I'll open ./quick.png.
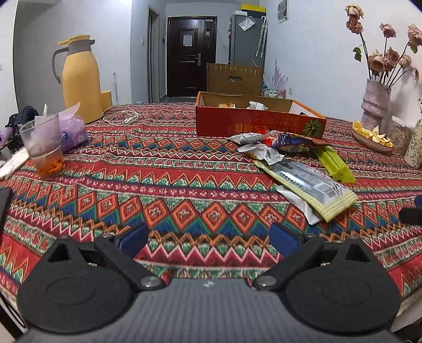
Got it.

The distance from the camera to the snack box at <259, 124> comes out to 42.2 centimeters.
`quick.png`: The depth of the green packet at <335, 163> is 31.8 centimeters.
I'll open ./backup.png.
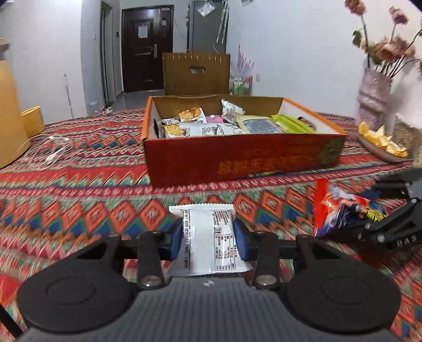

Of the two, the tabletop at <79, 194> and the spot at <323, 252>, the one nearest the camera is the spot at <323, 252>.
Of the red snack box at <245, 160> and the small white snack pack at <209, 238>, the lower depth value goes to the small white snack pack.
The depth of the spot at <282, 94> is 133.2 centimeters.
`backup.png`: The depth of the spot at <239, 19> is 179.2 centimeters.
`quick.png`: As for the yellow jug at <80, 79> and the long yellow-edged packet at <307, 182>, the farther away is the yellow jug.
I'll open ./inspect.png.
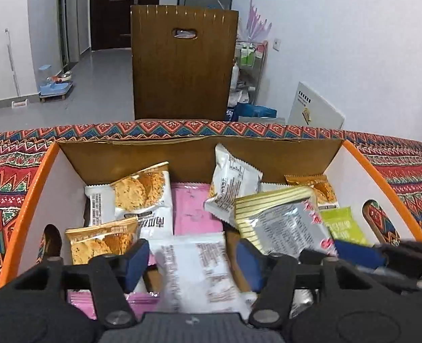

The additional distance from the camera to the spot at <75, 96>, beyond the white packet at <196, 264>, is 198.0 centimeters.
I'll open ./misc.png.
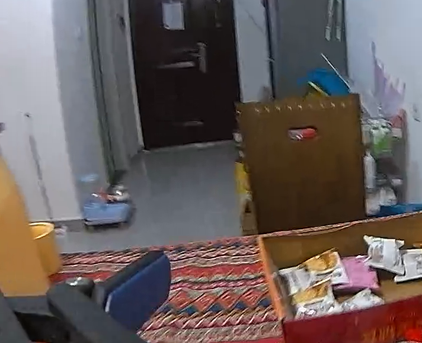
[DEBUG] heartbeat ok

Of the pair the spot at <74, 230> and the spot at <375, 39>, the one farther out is the spot at <74, 230>.
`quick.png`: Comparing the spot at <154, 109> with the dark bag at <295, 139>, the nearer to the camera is the dark bag at <295, 139>.
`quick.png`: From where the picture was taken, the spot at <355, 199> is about 22.5 centimeters away.
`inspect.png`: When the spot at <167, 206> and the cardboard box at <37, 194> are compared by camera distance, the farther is the spot at <167, 206>.
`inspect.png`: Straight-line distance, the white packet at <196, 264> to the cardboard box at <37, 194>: 13.0 centimeters.
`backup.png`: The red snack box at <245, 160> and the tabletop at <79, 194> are 22.7 centimeters apart.
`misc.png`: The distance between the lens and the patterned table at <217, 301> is 62.1 centimeters.
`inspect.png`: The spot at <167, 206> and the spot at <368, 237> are 21.0 centimeters apart.
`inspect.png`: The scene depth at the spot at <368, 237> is 22.5 centimeters.
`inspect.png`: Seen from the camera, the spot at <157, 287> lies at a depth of 17.6 centimeters.
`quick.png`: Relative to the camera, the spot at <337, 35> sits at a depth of 85.3 centimeters.
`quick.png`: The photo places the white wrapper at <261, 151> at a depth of 33.2 centimeters.
